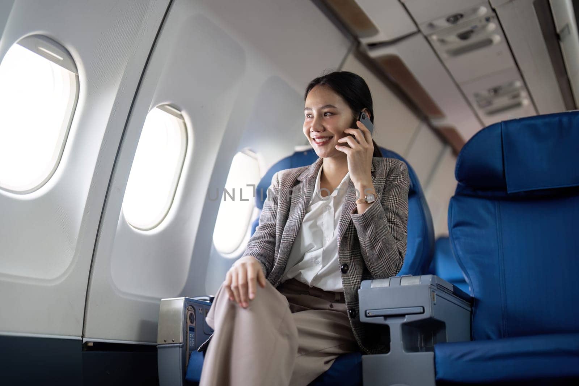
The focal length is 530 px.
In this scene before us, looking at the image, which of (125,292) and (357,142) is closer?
(357,142)

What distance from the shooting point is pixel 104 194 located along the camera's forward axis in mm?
2652

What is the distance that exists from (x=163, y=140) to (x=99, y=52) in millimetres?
843

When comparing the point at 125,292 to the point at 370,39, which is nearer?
the point at 125,292

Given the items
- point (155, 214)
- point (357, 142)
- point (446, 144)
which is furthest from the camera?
point (446, 144)

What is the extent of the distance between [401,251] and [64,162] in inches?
66.0

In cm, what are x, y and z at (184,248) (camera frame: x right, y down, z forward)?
(-66, 35, 330)

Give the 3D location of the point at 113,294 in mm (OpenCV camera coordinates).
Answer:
(-903, 522, 2709)

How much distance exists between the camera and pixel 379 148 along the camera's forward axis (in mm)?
2766

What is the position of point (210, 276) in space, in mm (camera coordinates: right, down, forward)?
(-525, 557, 3521)

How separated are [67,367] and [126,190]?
1006mm

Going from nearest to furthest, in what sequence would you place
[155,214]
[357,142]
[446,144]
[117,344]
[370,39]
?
[357,142] < [117,344] < [155,214] < [370,39] < [446,144]

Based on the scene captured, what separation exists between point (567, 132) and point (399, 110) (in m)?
3.09

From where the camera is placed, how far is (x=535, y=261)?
2232mm

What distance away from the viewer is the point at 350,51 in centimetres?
425

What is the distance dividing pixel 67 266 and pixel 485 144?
6.50 ft

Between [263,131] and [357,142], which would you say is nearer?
[357,142]

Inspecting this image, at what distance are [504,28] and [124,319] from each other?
3.36m

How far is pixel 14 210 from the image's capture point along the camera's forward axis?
230 centimetres

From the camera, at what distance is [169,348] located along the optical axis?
245 centimetres

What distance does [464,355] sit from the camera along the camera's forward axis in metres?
1.71

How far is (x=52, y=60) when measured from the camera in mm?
2467

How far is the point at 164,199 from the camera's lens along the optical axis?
325 centimetres
